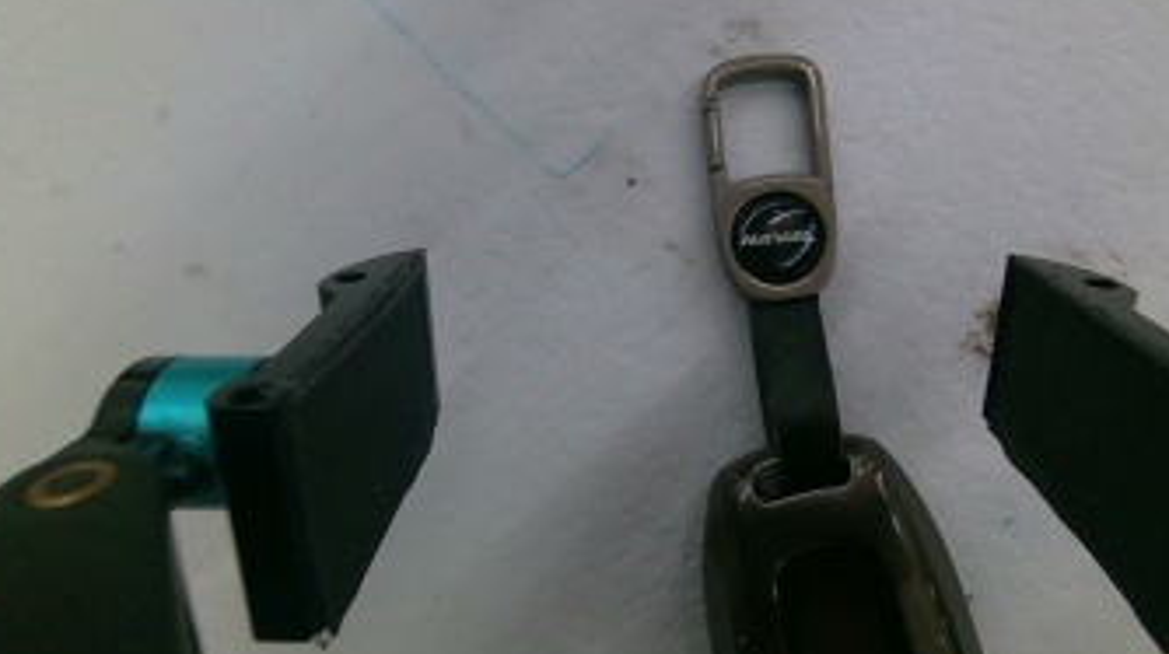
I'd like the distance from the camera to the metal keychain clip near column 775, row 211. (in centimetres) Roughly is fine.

Around 13 cm

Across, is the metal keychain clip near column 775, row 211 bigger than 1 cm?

Yes

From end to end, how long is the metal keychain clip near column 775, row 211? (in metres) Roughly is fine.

Around 0.04 m

